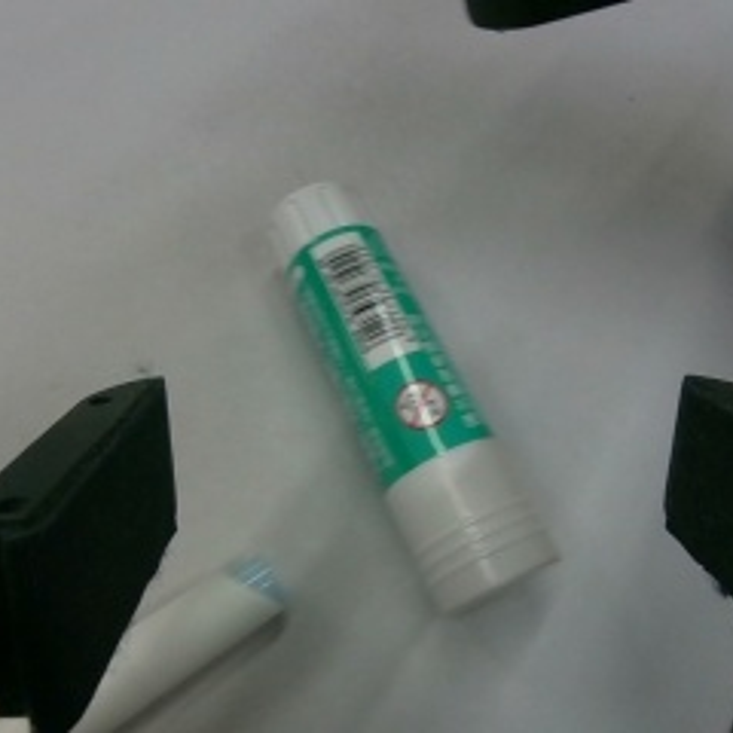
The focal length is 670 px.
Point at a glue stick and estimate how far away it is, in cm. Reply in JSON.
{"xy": [474, 536], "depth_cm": 11.9}
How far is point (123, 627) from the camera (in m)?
0.082
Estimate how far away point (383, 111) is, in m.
0.208
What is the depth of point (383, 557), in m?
0.139
